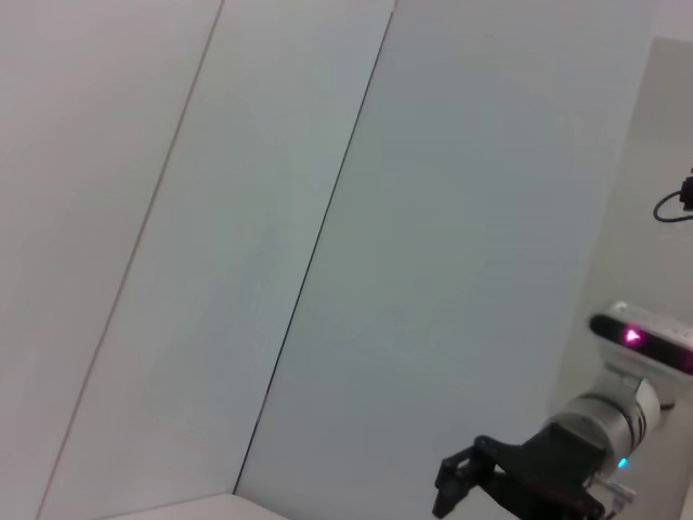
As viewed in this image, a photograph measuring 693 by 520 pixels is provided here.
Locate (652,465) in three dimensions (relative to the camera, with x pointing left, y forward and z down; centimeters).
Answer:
(-80.6, 171.5, 52.0)

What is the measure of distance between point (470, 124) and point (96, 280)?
60.8 cm

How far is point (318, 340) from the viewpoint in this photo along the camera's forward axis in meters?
0.983

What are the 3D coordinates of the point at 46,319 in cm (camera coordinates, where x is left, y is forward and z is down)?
(24.8, 56.3, 4.7)

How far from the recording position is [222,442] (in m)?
0.893

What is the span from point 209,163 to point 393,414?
44.6cm

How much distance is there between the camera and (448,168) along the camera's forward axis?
0.984m

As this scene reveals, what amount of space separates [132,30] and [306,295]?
0.508 m

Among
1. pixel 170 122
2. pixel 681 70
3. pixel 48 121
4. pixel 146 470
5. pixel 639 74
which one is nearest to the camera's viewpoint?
pixel 48 121

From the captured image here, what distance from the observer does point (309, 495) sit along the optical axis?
0.942 meters

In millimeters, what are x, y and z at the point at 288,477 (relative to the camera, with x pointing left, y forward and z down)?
(73, 955, 308)

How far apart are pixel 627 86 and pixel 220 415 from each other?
2.391ft

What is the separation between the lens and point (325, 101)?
92.6cm

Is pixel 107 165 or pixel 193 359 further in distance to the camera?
pixel 193 359

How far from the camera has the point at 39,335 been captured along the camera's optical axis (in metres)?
0.560

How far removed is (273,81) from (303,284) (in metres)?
0.326

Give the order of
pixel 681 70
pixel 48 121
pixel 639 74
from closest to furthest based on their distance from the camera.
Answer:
pixel 48 121 → pixel 639 74 → pixel 681 70

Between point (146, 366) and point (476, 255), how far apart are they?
19.18 inches

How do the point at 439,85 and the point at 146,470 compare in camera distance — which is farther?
the point at 439,85

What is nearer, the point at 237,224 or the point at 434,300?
the point at 237,224

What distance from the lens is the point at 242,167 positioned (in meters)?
0.780

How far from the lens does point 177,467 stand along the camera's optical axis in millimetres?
804

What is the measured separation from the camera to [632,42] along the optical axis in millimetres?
955
